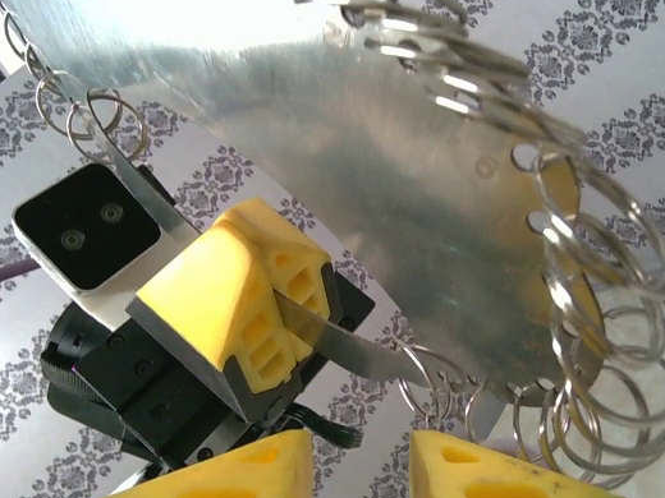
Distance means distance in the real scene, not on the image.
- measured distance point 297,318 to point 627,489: 538 mm
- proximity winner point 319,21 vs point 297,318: point 319,21
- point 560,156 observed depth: 65 mm
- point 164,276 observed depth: 146 mm
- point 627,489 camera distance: 510 mm
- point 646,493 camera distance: 488 mm
